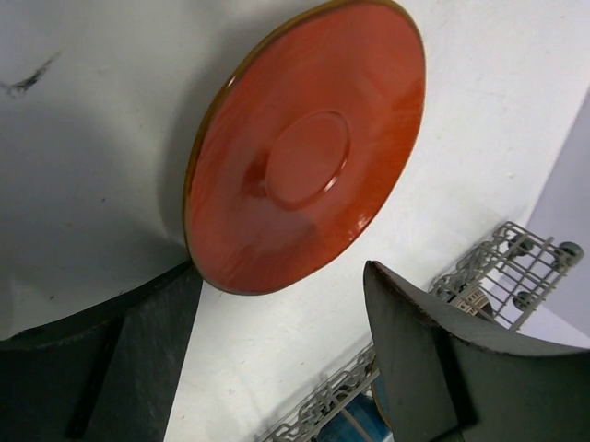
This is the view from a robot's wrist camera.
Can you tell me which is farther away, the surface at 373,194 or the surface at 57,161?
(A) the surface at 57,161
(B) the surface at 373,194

(B)

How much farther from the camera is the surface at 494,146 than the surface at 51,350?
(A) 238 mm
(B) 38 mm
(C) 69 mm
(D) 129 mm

(A)

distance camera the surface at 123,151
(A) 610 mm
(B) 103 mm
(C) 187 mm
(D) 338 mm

(B)

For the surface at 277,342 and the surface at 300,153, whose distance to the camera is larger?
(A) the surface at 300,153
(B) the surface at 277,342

(B)

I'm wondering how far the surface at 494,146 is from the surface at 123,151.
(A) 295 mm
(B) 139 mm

(A)

